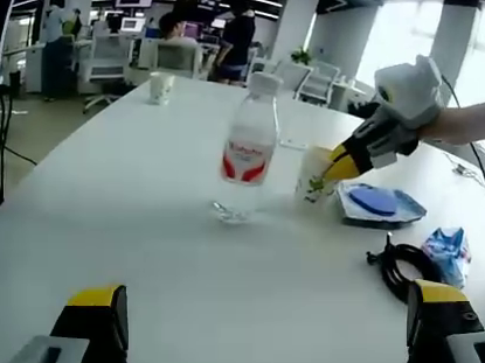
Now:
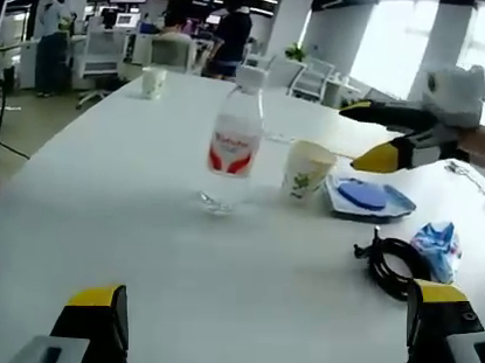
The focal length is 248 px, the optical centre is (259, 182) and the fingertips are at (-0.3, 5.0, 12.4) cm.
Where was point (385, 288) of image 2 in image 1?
[397, 295]
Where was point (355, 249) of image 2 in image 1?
[368, 256]
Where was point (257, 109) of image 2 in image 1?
[272, 117]
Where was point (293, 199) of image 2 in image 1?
[307, 204]
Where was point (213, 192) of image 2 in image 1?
[226, 200]
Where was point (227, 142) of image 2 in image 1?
[241, 151]
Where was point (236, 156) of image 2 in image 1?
[251, 164]
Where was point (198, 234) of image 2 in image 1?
[209, 241]
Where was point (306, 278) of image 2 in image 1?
[317, 284]
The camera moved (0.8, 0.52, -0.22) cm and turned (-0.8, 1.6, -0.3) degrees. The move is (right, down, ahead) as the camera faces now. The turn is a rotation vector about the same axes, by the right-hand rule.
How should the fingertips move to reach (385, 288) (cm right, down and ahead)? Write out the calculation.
Same point in image 1: (397, 295)
Lens distortion: too large to triangulate
Depth ~ 25.8 cm
Right of the camera ~ 15.6 cm
Down from the camera ~ 13.2 cm
Offset = (right, down, depth) - fingertips = (15.6, 13.2, 25.8) - (-0.3, 5.0, 12.4) = (15.9, 8.2, 13.4) cm
Between the fingers? no
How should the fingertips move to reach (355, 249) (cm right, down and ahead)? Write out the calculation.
Same point in image 1: (368, 256)
Lens distortion: too large to triangulate
Depth ~ 30.4 cm
Right of the camera ~ 12.9 cm
Down from the camera ~ 8.9 cm
Offset = (right, down, depth) - fingertips = (12.9, 8.9, 30.4) - (-0.3, 5.0, 12.4) = (13.2, 3.9, 18.0) cm
Between the fingers? no
